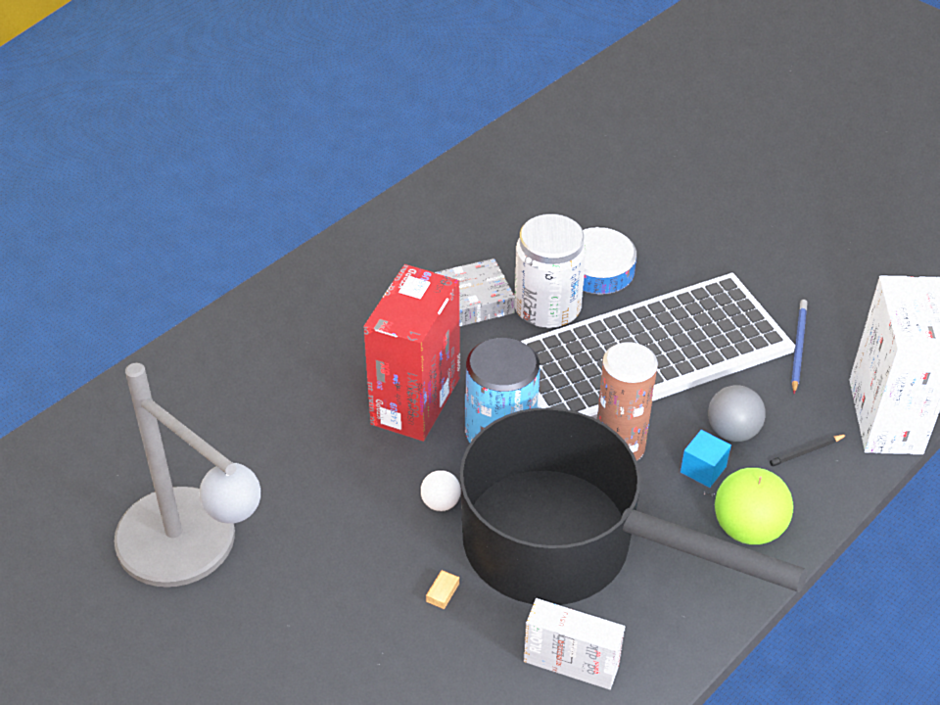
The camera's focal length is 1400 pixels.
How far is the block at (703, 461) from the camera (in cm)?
143.0
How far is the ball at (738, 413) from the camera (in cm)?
140.0
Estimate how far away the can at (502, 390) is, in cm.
138.1
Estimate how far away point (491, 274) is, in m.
1.612
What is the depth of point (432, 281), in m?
1.424
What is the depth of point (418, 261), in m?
1.665
